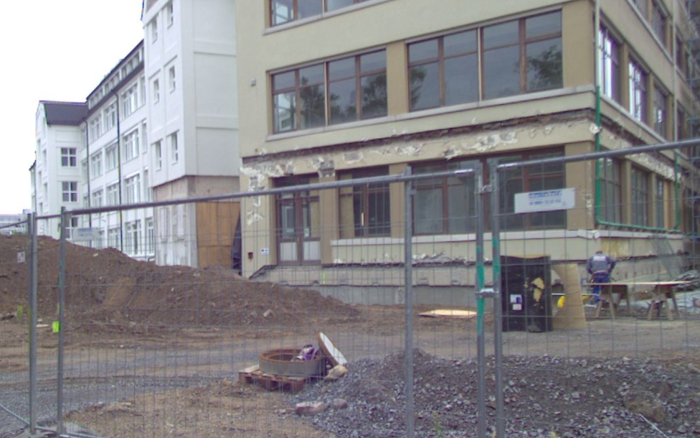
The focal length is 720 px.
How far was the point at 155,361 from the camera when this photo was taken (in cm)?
1138

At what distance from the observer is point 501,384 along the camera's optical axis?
665cm

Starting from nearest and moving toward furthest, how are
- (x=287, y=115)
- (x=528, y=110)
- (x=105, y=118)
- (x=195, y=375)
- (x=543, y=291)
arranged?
(x=195, y=375) → (x=543, y=291) → (x=528, y=110) → (x=287, y=115) → (x=105, y=118)

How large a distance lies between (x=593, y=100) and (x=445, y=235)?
598cm

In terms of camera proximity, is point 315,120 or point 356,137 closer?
point 356,137

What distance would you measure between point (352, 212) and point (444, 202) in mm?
3642

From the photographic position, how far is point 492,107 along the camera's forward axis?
2466 centimetres

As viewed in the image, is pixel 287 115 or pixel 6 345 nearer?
pixel 6 345

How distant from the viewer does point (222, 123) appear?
41428 millimetres

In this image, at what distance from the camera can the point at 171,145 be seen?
1662 inches

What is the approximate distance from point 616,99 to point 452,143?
7191 mm

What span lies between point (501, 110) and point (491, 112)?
321 millimetres

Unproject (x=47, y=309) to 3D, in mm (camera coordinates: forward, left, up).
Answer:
(18673, 8347, -2425)

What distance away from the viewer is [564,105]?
77.4ft

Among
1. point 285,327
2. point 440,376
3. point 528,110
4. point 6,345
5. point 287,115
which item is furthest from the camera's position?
point 287,115

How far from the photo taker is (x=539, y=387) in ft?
21.8

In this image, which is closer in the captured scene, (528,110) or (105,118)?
(528,110)

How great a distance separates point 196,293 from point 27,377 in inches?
286

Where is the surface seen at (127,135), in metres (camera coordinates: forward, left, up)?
(62.69, 20.03, 7.45)

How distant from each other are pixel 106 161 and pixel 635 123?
175 feet

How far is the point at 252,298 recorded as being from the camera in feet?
57.9

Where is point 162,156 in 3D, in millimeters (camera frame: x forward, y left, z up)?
(43073, 11505, 3794)

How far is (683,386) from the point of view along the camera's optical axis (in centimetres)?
657
